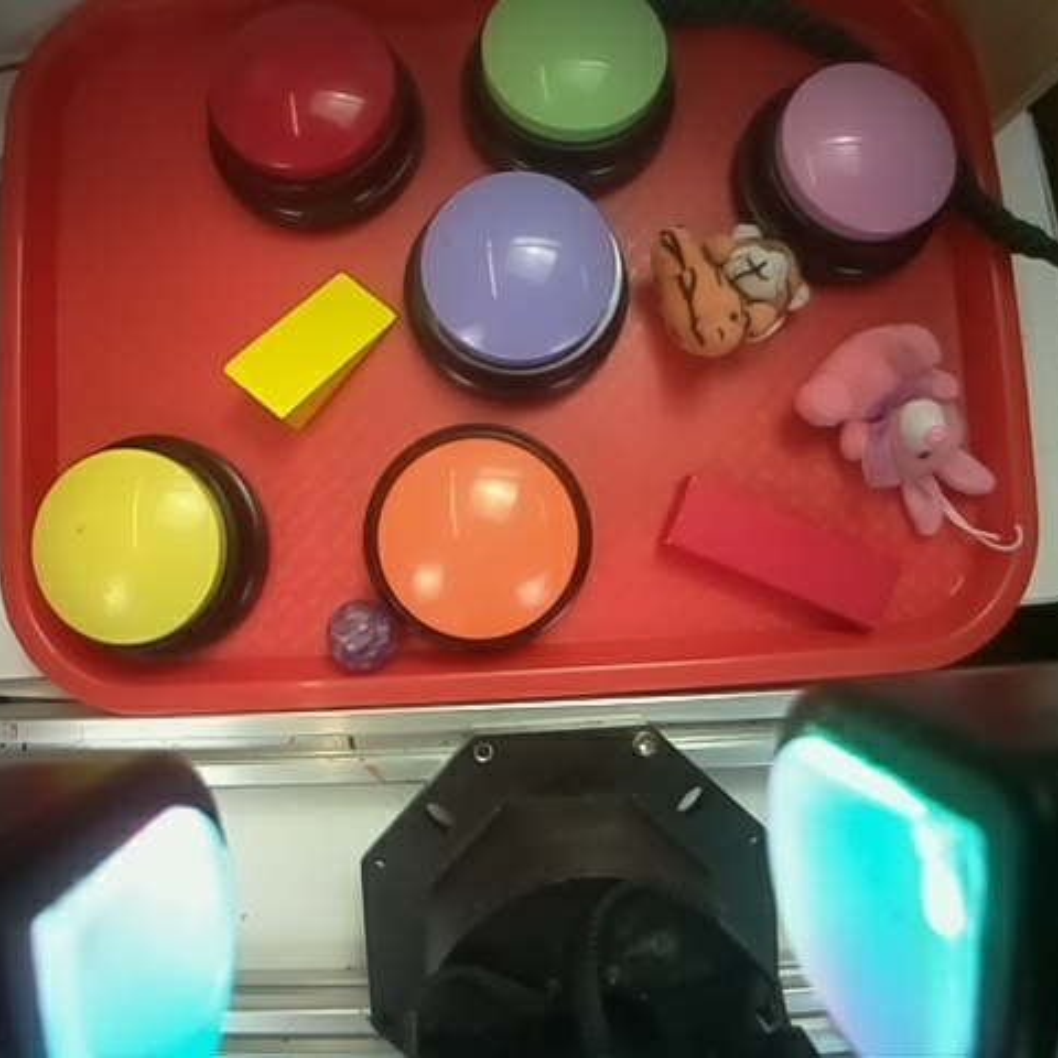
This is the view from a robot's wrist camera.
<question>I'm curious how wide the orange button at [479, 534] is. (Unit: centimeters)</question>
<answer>8.1 centimeters</answer>
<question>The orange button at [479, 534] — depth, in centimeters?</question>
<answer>25.7 centimeters</answer>
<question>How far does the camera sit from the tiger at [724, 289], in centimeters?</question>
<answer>26.7 centimeters</answer>
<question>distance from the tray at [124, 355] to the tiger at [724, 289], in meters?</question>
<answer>0.238 meters</answer>
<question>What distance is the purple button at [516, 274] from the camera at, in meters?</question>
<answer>0.259 meters</answer>
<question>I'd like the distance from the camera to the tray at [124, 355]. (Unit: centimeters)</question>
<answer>29.0 centimeters</answer>
